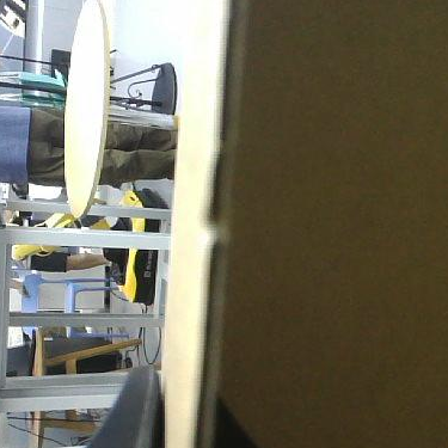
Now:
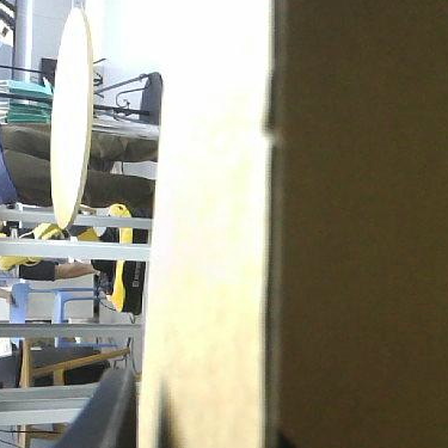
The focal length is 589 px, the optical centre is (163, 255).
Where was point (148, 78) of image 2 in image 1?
[161, 68]
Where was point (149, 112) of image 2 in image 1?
[162, 103]
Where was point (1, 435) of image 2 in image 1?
[16, 422]
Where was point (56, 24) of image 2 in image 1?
[67, 15]
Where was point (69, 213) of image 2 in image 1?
[85, 202]
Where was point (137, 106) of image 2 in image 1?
[150, 97]
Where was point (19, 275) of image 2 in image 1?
[31, 266]
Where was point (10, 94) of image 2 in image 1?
[21, 85]
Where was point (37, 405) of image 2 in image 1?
[51, 392]
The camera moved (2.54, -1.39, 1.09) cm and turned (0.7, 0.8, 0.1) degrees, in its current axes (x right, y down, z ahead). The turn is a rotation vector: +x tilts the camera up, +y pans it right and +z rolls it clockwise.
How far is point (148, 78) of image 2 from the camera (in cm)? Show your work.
Same point in image 1: (161, 68)
Lens distortion: small
Without the rotation = (161, 68) rotated by (-0.7, -0.8, -0.1) degrees = (152, 76)
Disparity in x = 152 - 148 = 4 px, too small to triangulate
Depth: about 364.0 cm
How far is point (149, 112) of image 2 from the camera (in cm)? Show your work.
Same point in image 1: (162, 103)
Lens distortion: small
Without the rotation = (162, 103) rotated by (-0.7, -0.8, -0.1) degrees = (154, 111)
Disparity in x = 154 - 149 = 5 px, too small to triangulate
Depth: about 361.9 cm
